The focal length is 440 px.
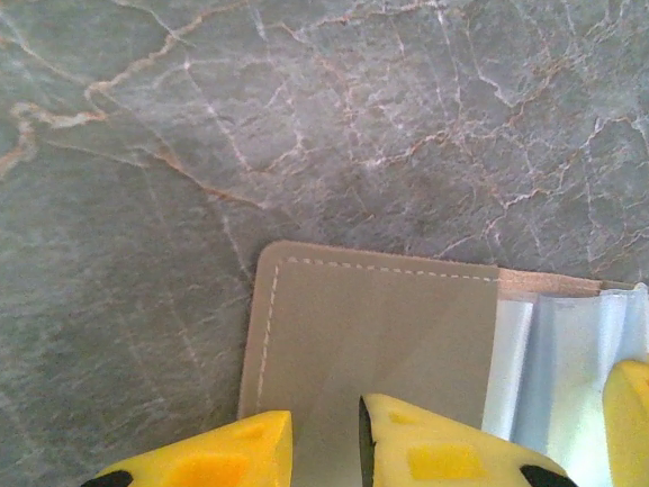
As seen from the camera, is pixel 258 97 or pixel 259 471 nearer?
pixel 259 471

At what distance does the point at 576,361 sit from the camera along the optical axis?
120 millimetres

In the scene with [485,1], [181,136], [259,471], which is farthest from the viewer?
[485,1]

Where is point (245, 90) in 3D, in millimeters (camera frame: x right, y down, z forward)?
(-16, -30, 89)

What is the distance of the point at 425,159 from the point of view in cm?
10.5

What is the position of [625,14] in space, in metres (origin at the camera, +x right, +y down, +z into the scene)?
(0.082, -0.062, 0.122)

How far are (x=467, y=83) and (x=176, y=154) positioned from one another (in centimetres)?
7.0

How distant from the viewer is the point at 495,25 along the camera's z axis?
10.8 centimetres

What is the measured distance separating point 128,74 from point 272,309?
5.3cm

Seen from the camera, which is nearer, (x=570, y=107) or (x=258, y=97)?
(x=258, y=97)

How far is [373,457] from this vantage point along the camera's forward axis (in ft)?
0.230

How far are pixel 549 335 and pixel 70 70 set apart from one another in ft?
0.411

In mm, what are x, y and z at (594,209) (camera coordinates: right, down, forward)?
(77, -10, 126)

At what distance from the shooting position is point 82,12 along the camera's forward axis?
7.7cm

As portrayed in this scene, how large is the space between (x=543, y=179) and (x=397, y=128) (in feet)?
0.151

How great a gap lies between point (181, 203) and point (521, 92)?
0.087 m

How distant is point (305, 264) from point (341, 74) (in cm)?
4.1

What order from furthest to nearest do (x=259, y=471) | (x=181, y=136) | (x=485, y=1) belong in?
(x=485, y=1) > (x=181, y=136) > (x=259, y=471)

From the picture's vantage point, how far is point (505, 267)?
11.7 centimetres

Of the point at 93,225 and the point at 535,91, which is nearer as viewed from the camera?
the point at 93,225

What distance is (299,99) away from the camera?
93mm

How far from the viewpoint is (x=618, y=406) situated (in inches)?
4.32

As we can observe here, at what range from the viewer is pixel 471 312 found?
0.111m
